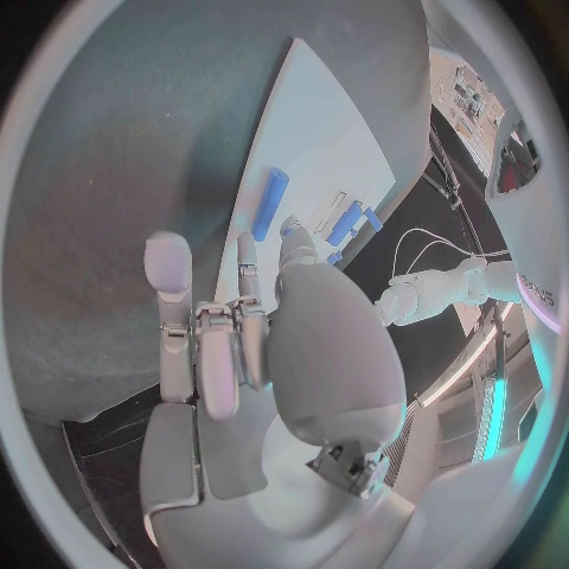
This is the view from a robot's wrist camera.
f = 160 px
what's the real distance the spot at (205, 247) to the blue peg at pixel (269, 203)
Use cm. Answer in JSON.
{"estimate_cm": 6.1}
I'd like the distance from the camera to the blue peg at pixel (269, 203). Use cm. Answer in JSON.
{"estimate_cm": 11.4}
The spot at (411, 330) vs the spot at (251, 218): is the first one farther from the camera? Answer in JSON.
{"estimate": true}
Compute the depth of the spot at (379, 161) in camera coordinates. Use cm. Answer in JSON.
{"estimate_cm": 18.3}
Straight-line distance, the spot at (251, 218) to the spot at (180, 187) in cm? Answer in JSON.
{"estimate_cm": 6.4}
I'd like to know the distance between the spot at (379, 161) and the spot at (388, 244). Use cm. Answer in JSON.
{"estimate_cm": 64.6}
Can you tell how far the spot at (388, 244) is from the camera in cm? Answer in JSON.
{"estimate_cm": 68.8}
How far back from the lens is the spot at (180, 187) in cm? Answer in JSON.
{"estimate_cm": 7.7}
